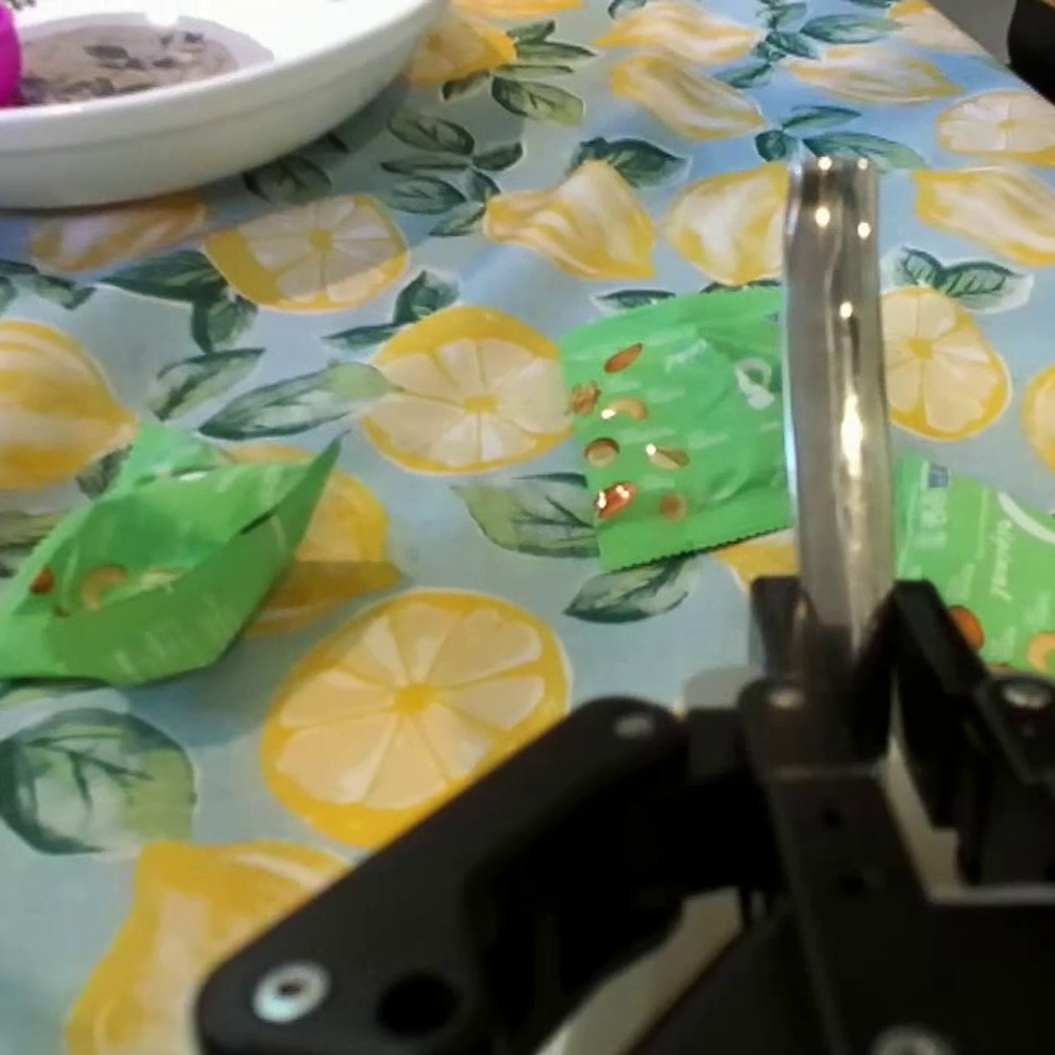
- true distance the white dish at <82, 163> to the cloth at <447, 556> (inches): 8
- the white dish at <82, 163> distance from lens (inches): 15
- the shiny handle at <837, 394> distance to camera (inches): 6
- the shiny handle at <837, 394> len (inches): 3
